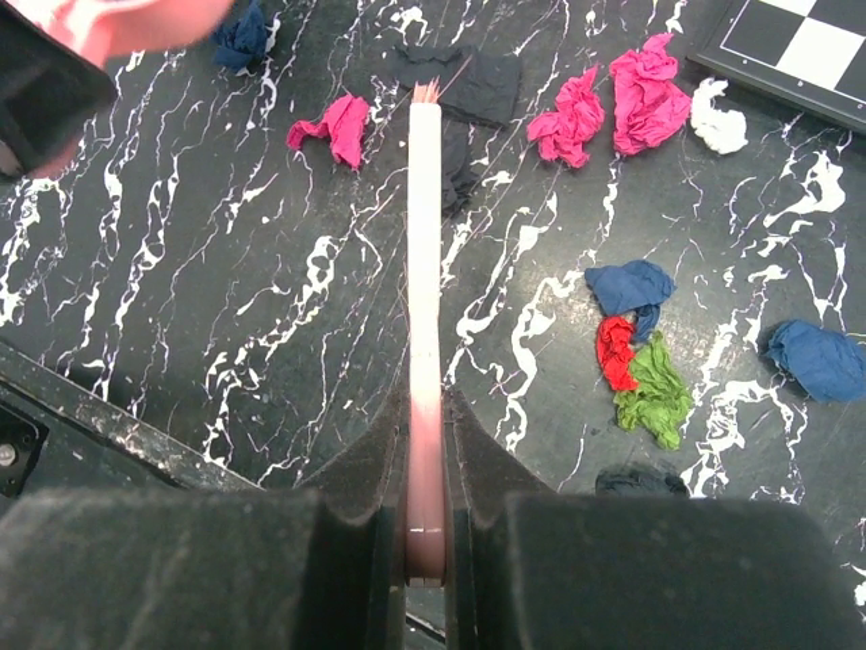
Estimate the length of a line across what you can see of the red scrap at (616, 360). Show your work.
True size ≈ 4.7 cm
Edges: (614, 317), (619, 390)
Size in the image = √((619 − 614)² + (390 − 317)²) = 73 px
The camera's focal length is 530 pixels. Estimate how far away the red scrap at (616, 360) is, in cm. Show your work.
Distance = focal length × true size / size in the image = 530 × 4.7 / 73 = 34.1 cm
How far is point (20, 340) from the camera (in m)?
0.480
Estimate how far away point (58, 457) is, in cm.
46.6
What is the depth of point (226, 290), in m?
0.433
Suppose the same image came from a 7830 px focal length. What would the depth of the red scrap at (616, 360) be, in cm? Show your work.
Distance = focal length × true size / size in the image = 7830 × 4.7 / 73 = 504.1 cm
